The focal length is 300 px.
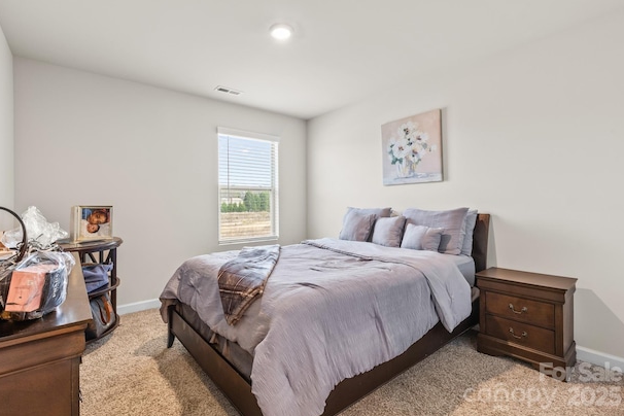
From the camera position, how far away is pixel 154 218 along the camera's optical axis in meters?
3.44

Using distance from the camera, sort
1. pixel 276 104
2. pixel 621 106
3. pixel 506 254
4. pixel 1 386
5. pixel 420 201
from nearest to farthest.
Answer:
pixel 1 386 < pixel 621 106 < pixel 506 254 < pixel 420 201 < pixel 276 104

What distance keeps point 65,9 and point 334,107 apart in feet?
9.52

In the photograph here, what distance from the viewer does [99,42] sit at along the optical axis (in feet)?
8.16

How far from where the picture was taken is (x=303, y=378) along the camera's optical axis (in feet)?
4.43

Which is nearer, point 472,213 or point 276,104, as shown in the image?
point 472,213

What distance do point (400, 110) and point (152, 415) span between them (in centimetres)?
341

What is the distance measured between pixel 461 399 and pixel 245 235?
3.10 meters

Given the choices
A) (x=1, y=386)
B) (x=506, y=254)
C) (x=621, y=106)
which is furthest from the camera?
(x=506, y=254)

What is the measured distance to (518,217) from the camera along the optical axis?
2566mm

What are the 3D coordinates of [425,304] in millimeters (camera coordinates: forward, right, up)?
(1975, 739, -624)

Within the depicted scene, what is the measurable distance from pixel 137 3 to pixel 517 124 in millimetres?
3024

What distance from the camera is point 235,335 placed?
1.61 meters

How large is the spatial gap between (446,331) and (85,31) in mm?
3553

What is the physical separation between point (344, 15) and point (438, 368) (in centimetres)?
256

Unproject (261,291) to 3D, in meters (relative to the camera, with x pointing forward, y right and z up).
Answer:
(1.61, -0.27, -0.44)

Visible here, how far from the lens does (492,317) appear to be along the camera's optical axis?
232cm

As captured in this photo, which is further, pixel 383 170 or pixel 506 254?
pixel 383 170

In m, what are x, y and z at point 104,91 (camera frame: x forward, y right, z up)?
(3.13, -2.12, 1.20)

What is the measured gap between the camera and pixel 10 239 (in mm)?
1787

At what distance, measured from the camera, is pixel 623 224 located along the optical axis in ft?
6.80

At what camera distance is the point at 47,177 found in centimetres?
289

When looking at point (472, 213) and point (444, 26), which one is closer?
point (444, 26)
